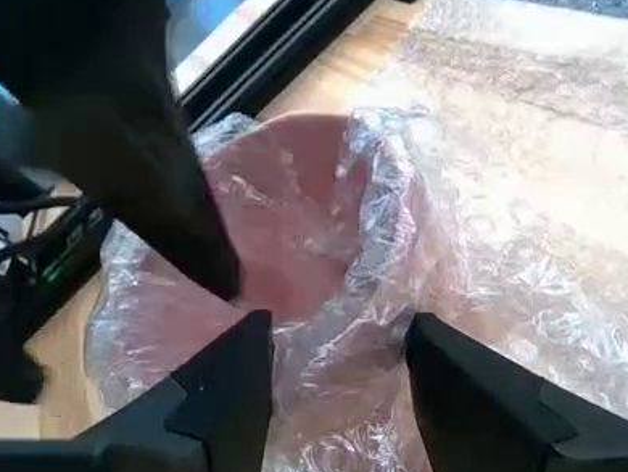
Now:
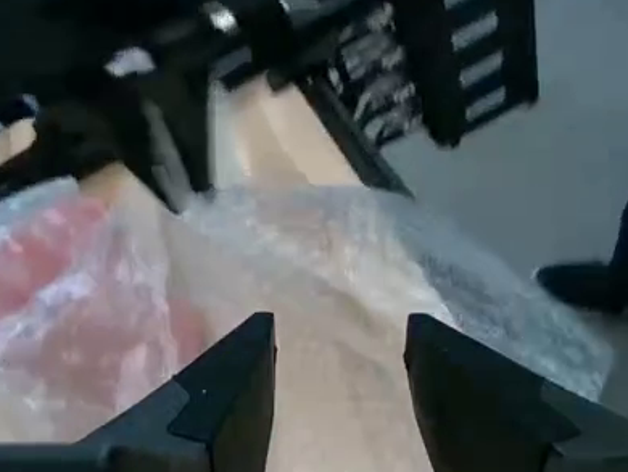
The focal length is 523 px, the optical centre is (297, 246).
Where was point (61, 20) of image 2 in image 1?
moved
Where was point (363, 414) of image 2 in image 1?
out of view
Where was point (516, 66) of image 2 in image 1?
out of view
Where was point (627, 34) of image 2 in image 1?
out of view
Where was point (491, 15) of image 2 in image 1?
out of view
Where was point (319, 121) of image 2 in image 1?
out of view
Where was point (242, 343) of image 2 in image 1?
on the gripper
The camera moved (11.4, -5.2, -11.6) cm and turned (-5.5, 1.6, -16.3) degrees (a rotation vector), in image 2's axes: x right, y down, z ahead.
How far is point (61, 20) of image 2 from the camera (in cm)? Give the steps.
Match in image 1: it moved, so can't triangulate
Estimated depth ≈ 17.9 cm
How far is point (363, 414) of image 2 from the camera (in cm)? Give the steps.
Match in image 1: out of view, so can't triangulate
Estimated depth ≈ 26.4 cm
